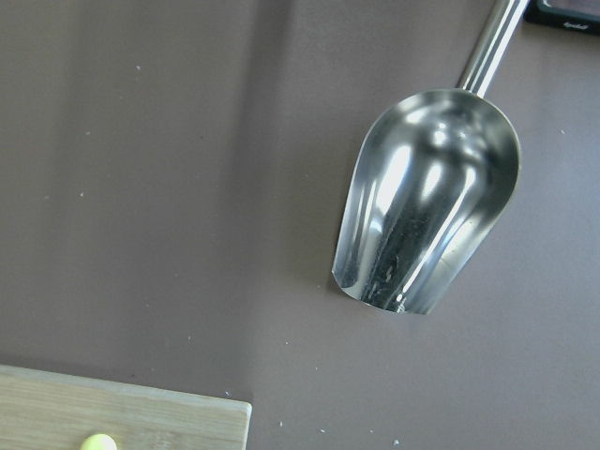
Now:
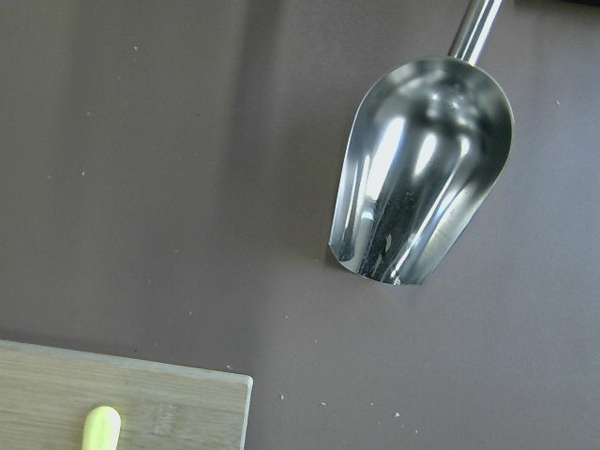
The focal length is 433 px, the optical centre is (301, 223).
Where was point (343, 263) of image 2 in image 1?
[345, 290]
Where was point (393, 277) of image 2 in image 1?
[396, 304]
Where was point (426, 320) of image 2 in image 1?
[427, 347]
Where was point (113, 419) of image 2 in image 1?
[110, 446]
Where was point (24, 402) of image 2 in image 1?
[17, 428]
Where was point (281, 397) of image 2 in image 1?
[280, 423]
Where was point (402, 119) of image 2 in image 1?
[409, 147]
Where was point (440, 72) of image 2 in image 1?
[447, 102]
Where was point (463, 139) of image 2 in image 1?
[469, 168]
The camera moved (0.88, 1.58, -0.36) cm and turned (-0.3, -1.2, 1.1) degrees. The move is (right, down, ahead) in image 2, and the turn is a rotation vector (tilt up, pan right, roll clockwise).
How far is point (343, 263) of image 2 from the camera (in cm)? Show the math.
Same point in image 1: (345, 290)
Lens distortion: small
Without the rotation = (345, 290) rotated by (0.3, 1.2, -1.1) degrees = (355, 287)
Shift in y = 287 - 263 = 24 px
Pixels from centre = 287 - 223 = 64 px
Depth = (focal length × move down - pixels from centre × move ahead) / shift = (433 × 1.58 - 64 × (-0.36)) / 24 = (684.14 - (-23.04)) / 24 = 707.18 / 24 = 29.5 cm
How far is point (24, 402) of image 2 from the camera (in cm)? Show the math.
Same point in image 1: (17, 428)
Lens distortion: small
Without the rotation = (17, 428) rotated by (0.3, 1.2, -1.1) degrees = (34, 428)
Shift in y = 428 - 402 = 26 px
Pixels from centre = 428 - 223 = 205 px
Depth = (focal length × move down - pixels from centre × move ahead) / shift = (433 × 1.58 - 205 × (-0.36)) / 26 = (684.14 - (-73.8)) / 26 = 757.94 / 26 = 29.2 cm
